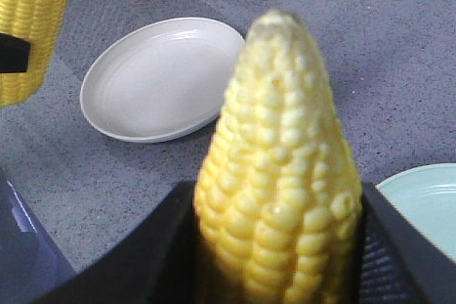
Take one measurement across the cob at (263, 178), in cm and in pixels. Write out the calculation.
Physical size ≈ 3.4 cm
Endpoints: (199, 176), (361, 182)
Size in pixels = √((361 − 199)² + (182 − 176)²) = 162 px
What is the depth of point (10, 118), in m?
0.59
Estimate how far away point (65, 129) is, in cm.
55.5
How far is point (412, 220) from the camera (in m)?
0.40
